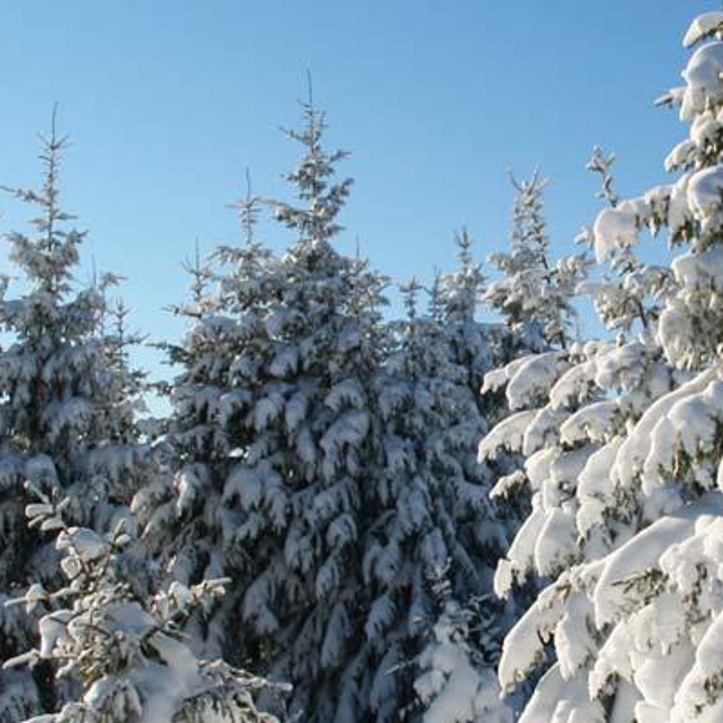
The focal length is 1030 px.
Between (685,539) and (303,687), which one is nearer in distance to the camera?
(685,539)

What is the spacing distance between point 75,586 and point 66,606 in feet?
29.7

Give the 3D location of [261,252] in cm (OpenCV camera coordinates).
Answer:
(-224, -244, 2315)

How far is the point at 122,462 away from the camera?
19.2 m

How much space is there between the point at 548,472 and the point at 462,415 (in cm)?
1091

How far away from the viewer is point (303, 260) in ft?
75.5

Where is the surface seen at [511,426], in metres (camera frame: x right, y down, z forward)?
(1.87, 0.82, 13.03)

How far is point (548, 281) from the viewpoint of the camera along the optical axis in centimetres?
2189

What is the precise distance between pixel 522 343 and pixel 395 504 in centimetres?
579

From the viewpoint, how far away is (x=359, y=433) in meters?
20.8

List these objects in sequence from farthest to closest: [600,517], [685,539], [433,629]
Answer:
[433,629]
[600,517]
[685,539]

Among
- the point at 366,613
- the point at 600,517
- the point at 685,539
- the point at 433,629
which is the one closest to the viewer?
the point at 685,539

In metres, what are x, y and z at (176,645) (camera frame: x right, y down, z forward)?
(-1.67, 2.57, 9.25)

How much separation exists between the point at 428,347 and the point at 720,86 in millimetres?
14736

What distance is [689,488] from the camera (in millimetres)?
10850

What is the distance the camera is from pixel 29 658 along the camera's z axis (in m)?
9.26

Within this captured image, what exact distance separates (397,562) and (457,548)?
1.70 m

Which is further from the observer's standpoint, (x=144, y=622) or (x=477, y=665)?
(x=477, y=665)

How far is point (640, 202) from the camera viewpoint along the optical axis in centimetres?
911

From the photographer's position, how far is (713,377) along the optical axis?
9039 mm

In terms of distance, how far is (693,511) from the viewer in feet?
30.1

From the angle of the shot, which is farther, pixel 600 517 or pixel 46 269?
pixel 46 269

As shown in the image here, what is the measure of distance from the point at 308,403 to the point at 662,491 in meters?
11.9
